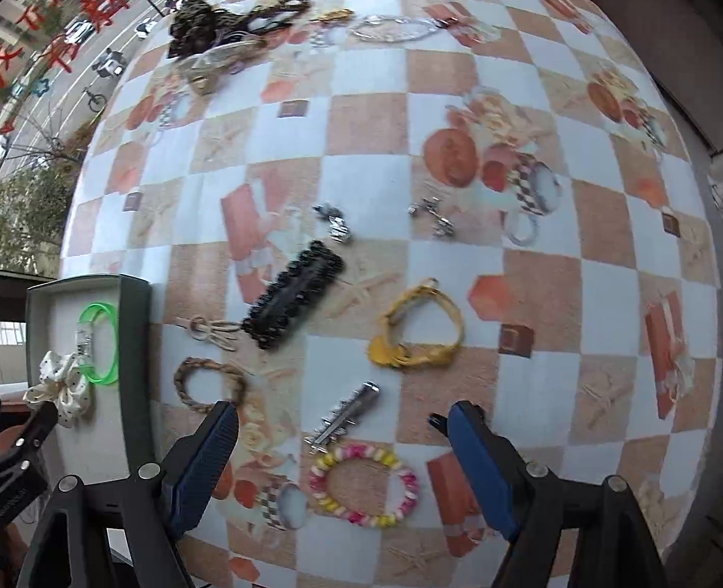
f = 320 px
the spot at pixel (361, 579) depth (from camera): 17.4 centimetres.
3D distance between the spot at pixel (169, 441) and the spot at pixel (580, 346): 33.2 centimetres.
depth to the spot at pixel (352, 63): 23.5 centimetres.
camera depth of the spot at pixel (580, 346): 18.2 centimetres.
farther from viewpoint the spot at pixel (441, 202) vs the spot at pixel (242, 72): The spot at pixel (242, 72).
